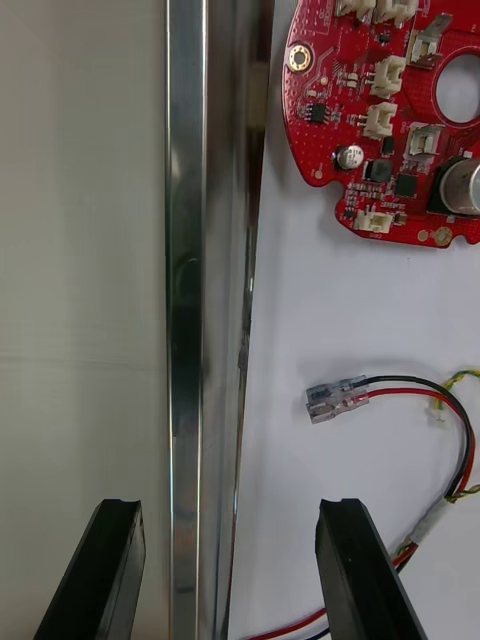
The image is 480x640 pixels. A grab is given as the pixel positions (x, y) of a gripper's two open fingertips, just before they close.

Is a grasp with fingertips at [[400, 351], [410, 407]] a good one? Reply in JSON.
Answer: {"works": false, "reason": "slips"}

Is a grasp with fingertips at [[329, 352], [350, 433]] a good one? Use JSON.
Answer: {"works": true}

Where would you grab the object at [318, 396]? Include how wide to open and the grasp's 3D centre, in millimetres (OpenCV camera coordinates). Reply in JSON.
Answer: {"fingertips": [[334, 366], [346, 420]], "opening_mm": 23, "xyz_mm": [40, 27, 145]}

